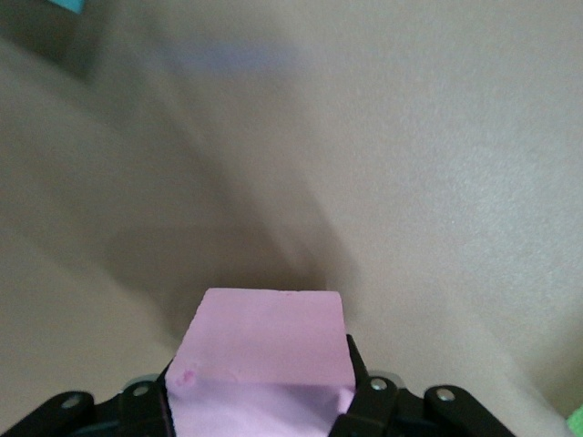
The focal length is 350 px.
| farther target (the spot at (x=17, y=289), the pink block at pixel (x=265, y=337)) | The spot at (x=17, y=289). |
| distance from the pink block at pixel (x=265, y=337) to the spot at (x=119, y=64) | 13.5 centimetres. |
| the spot at (x=565, y=55) distance from viewpoint | 13.8 centimetres. |
| distance from camera to the spot at (x=156, y=283) | 18.4 centimetres. |
